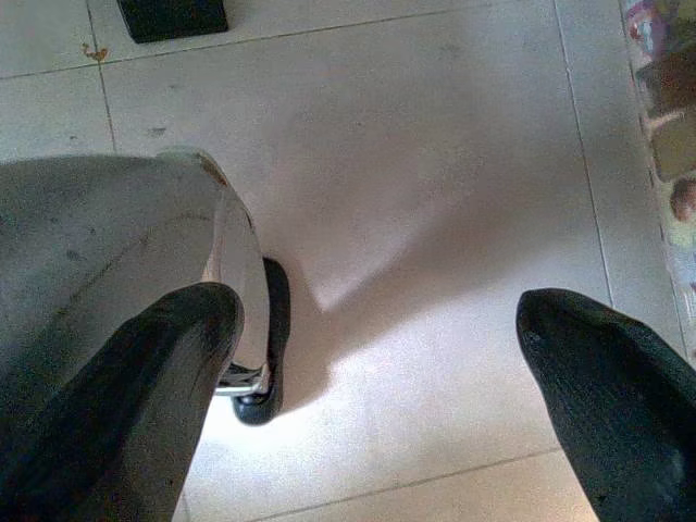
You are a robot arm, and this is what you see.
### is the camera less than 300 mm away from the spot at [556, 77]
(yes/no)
no

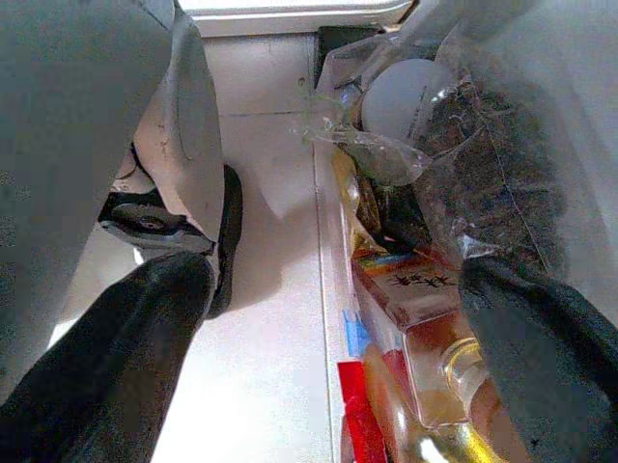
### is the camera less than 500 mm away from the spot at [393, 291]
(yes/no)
yes

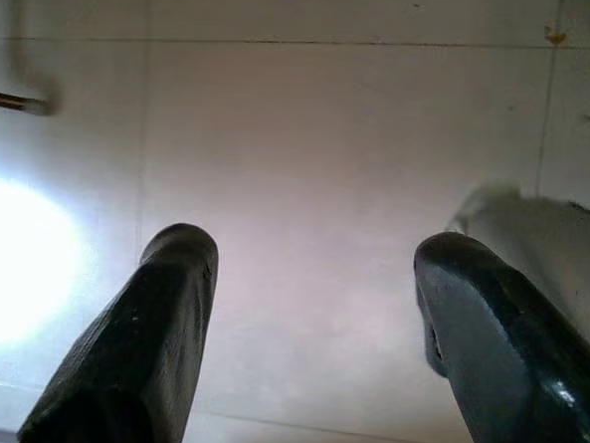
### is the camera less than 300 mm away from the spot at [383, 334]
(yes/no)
no

